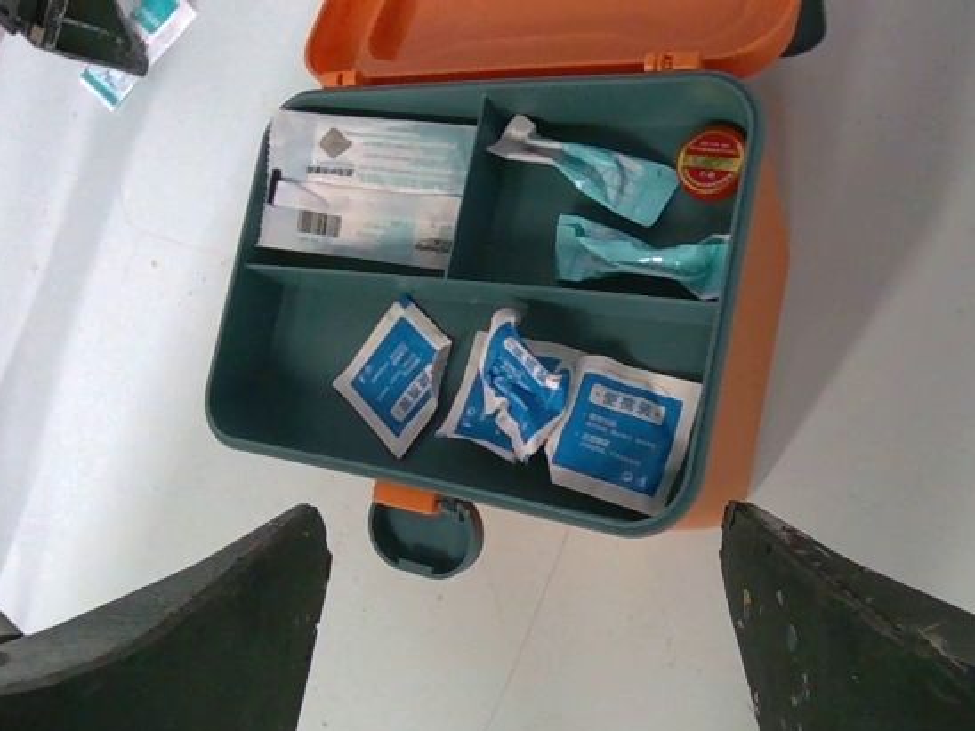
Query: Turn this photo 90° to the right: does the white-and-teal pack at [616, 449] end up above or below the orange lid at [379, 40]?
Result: below
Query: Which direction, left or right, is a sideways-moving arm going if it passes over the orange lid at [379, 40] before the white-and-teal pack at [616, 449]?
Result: right
